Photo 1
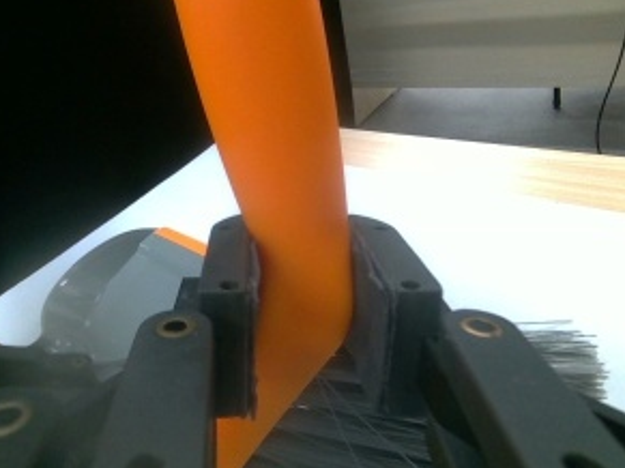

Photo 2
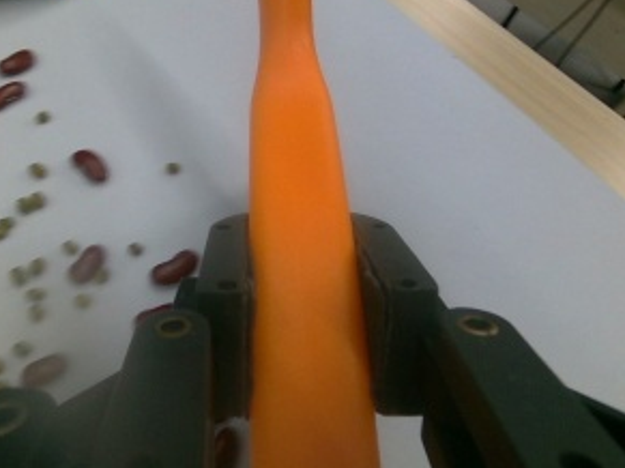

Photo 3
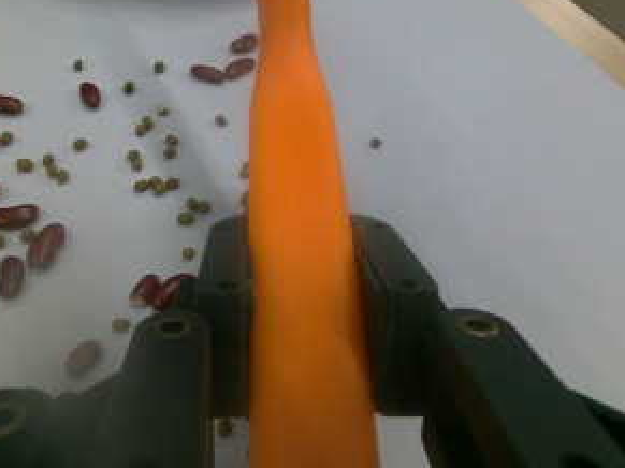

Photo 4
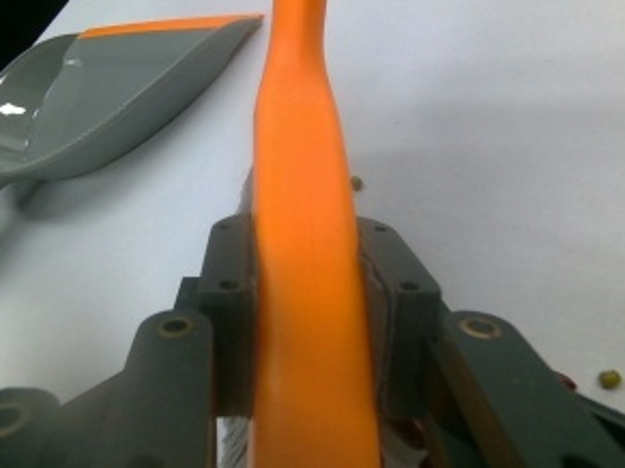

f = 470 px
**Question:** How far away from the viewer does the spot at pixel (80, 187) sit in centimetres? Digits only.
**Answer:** 24.0

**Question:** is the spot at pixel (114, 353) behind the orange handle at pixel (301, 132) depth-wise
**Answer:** Yes.

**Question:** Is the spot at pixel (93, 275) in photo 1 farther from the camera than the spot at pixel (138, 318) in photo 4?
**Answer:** Yes.

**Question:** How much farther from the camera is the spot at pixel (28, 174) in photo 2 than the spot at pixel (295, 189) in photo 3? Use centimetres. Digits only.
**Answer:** 6.9

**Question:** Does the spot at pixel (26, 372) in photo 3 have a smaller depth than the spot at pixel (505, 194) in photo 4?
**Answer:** Yes.

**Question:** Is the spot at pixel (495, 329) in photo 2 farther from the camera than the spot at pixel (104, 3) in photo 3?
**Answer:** No.

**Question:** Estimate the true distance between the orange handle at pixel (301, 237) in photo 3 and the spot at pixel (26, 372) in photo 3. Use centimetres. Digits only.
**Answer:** 9.6

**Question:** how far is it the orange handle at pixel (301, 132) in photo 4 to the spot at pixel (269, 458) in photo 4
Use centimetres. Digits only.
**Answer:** 6.1

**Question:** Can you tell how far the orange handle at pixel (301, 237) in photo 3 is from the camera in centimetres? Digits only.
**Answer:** 8.7

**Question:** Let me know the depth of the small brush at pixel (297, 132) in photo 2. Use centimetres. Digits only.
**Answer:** 9.2

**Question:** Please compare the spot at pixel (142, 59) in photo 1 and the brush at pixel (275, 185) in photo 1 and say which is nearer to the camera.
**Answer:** brush at pixel (275, 185) in photo 1

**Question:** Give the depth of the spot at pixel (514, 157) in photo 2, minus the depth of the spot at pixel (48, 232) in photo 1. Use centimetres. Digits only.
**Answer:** -77.6

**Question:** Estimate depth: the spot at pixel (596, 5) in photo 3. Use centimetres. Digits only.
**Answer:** 127.5

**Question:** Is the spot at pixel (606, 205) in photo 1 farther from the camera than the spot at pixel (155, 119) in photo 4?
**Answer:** Yes.

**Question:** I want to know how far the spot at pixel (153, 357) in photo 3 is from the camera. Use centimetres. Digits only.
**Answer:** 6.2

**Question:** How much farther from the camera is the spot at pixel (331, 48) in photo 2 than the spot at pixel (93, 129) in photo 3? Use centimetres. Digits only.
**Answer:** 6.6

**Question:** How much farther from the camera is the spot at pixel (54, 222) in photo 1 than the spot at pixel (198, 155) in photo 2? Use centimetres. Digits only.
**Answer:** 83.5

